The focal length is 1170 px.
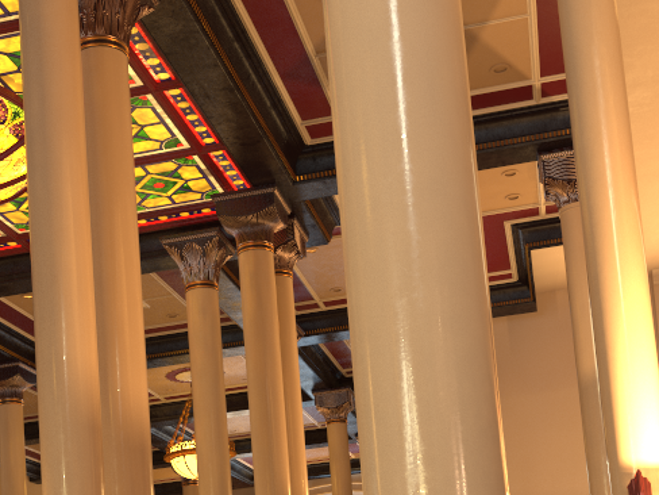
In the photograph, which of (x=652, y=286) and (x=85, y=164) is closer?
(x=85, y=164)

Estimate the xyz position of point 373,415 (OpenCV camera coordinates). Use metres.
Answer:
(0.11, 0.39, 2.74)

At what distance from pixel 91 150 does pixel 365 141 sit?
5.36m

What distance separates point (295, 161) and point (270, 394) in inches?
89.5

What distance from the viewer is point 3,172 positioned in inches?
433

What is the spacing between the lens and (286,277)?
41.7 ft

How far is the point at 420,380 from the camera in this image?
2704 millimetres

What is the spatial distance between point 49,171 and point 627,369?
140 inches

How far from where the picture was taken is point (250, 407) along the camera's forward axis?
37.6ft

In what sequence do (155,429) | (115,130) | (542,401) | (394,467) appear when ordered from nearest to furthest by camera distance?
(394,467), (115,130), (542,401), (155,429)

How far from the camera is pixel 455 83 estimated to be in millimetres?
3018

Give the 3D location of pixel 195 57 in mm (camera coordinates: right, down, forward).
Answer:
(-1057, -1406, 9661)

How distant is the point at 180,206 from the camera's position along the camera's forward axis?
42.5 ft

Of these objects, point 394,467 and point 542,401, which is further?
point 542,401

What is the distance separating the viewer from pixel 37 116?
7214 mm

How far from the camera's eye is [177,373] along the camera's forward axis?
19.2 meters

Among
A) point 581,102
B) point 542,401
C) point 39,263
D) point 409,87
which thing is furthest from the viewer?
point 542,401

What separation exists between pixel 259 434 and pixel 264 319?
1.14 m

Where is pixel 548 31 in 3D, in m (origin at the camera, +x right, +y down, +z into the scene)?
(1.79, -1.72, 10.41)

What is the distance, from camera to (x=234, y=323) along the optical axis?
1691 cm

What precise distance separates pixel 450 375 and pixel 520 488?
1428 centimetres

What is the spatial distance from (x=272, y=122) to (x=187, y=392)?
33.0 feet
